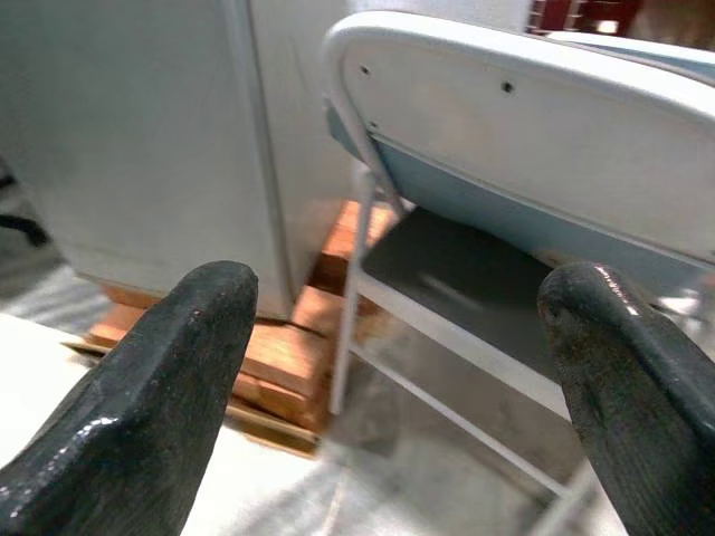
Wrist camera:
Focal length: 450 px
Question: depth of the spot at (661, 404)
Answer in m. A rough figure will do.
Answer: Approximately 0.06 m.

Question: What's the camera's distance to the spot at (268, 449), in m? A rough figure will do.
Answer: Estimated at 0.82 m.

Question: Would you say the spot at (365, 376) or the spot at (279, 206) is farther from the camera?
Answer: the spot at (365, 376)

Question: Distance from camera: which is greater, the spot at (354, 388) or the spot at (641, 120)?
Answer: The spot at (354, 388) is further.

Question: Judging from the image, how far is the spot at (404, 152) from the spot at (354, 388), in m? A rough figure will do.
Answer: Approximately 0.55 m.

Question: Estimate how far from the lens the spot at (404, 152) is. Answer in m. A rough figure will do.
Answer: I'd say 0.49 m.

